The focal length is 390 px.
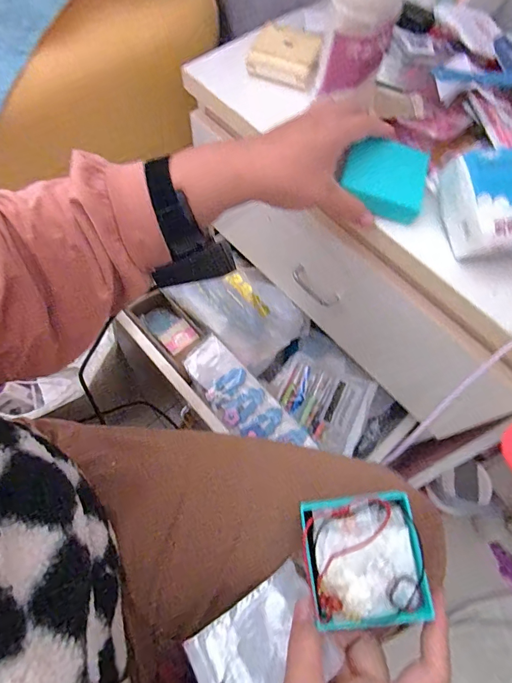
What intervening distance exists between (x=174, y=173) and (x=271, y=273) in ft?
1.148

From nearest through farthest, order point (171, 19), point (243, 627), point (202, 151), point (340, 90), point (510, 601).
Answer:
1. point (243, 627)
2. point (202, 151)
3. point (340, 90)
4. point (171, 19)
5. point (510, 601)

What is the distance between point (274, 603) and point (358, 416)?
1.054 ft

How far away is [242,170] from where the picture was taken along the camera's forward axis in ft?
1.025

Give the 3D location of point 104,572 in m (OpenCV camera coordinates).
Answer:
(-0.104, 0.158, 0.270)

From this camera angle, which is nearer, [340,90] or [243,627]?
[243,627]

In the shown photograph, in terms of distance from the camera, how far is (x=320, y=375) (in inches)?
22.89

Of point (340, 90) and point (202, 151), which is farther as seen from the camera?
point (340, 90)

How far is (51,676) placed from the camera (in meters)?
0.159

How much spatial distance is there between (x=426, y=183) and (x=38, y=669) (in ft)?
1.430

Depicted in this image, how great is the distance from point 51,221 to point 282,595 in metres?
0.320

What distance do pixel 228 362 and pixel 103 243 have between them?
31.6 centimetres

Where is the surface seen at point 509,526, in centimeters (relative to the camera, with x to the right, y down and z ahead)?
(42.9, 31.3, 66.4)

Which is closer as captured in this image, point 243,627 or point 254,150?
point 243,627

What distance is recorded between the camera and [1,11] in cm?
41.3

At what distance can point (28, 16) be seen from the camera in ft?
1.384

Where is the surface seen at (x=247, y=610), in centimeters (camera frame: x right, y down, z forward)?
(-0.6, 19.3, 28.3)

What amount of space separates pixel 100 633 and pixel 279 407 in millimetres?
353

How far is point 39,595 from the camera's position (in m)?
0.173

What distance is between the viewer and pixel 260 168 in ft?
1.030

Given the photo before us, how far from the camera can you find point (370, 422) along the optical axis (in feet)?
1.978

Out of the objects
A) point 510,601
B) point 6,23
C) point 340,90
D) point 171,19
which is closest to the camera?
point 340,90

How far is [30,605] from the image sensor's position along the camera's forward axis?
0.547 feet
